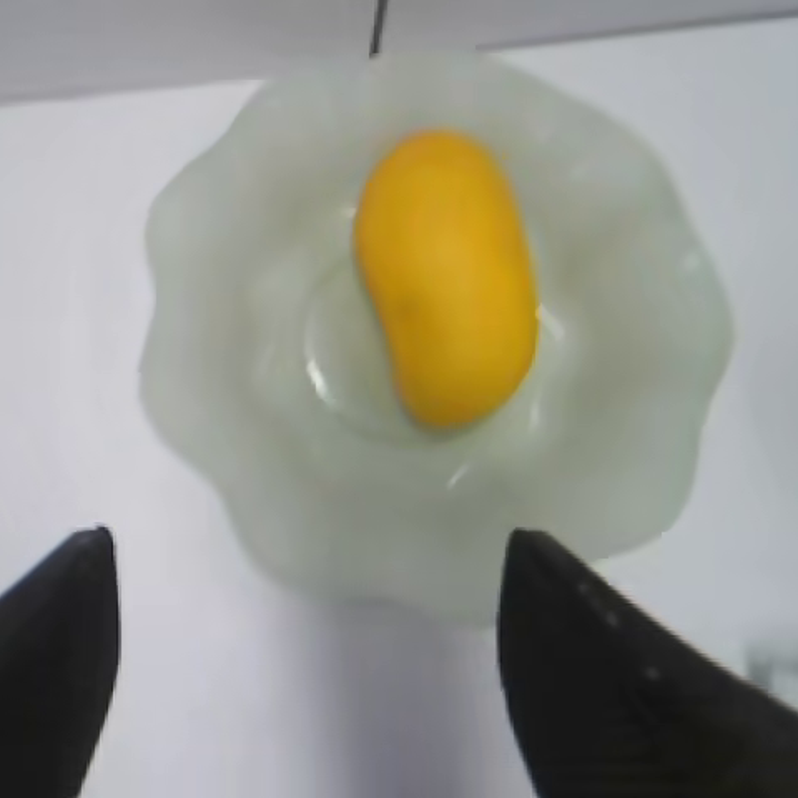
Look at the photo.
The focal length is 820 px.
<question>Does the smooth oval yellow-orange mango measure wider than 100 mm across? Write 1 for yes and 0 for no.</question>
<answer>0</answer>
<question>What does the smooth oval yellow-orange mango measure lengthwise in millimetres? No need to be exact. Digits only.</question>
<answer>107</answer>
<question>Depth reading at the smooth oval yellow-orange mango in millimetres? No need to be exact. Digits only.</question>
<answer>294</answer>
